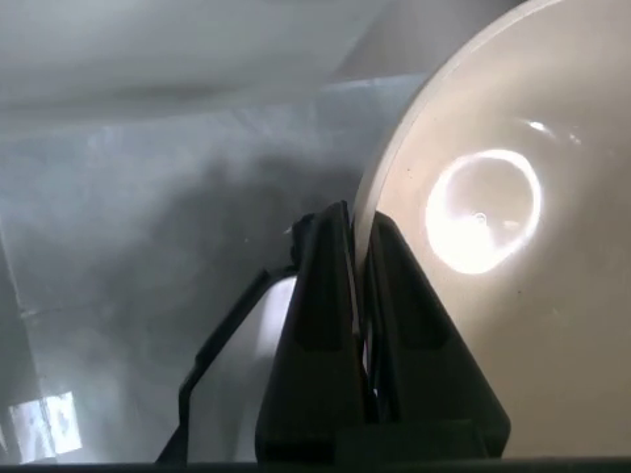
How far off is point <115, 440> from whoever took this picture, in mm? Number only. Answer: 656
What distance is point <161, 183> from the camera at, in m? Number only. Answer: 0.61
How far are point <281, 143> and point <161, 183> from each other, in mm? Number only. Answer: 180
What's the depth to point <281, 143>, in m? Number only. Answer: 0.63
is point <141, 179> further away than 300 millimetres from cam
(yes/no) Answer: yes
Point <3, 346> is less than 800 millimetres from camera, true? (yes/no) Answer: yes
